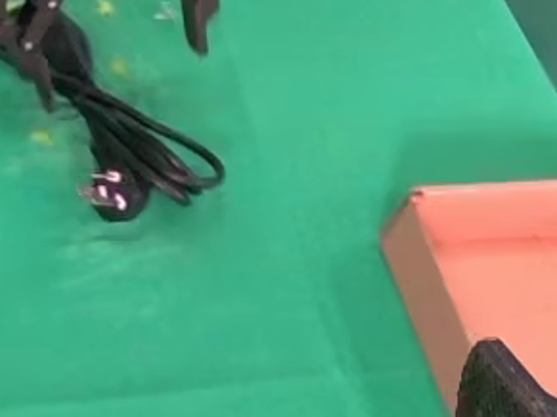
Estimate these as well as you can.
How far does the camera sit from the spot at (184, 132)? 21.6 inches
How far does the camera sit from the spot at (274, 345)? 18.5 inches
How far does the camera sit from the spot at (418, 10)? 28.2 inches
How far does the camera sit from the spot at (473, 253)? 22.1 inches
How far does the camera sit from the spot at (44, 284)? 17.4 inches
